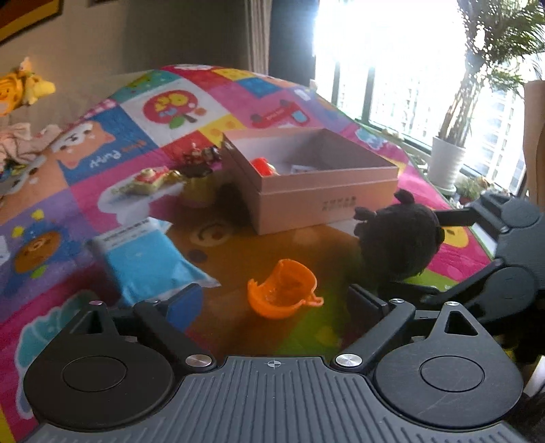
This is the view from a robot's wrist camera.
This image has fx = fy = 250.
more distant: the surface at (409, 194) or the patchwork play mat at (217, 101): The patchwork play mat at (217, 101)
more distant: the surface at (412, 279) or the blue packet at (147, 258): The surface at (412, 279)
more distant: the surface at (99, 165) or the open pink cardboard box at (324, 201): The surface at (99, 165)
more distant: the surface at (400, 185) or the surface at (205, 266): The surface at (400, 185)
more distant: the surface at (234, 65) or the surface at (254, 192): The surface at (234, 65)
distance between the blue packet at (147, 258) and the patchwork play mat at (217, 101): 49.6 cm
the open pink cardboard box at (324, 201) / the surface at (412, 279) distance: 13.0 cm
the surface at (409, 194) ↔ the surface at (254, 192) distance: 15.7 cm
